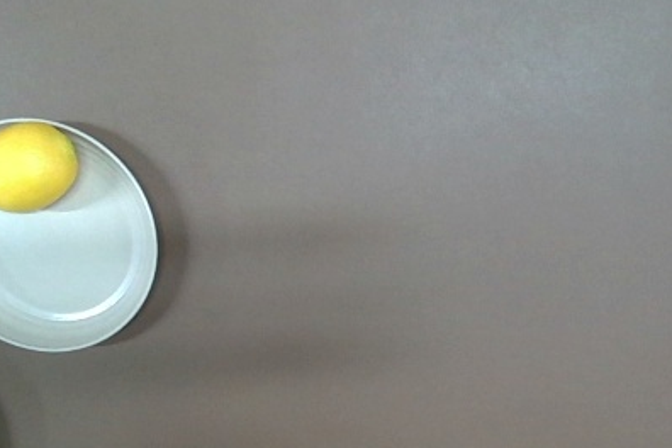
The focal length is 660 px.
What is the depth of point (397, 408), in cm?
62.3
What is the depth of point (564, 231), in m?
0.578
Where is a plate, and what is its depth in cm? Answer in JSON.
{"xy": [50, 279], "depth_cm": 57.8}
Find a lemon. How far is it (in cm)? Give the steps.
Position in the image: (24, 167)
Edge pixels: (24, 123), (24, 211)
Span in pixels = 211 - 123 = 88 px
Actual span ≈ 6.8 cm
Depth = focal length × actual span / span in pixels = 660 × 6.8 / 88 = 51.0 cm
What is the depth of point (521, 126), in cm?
55.5
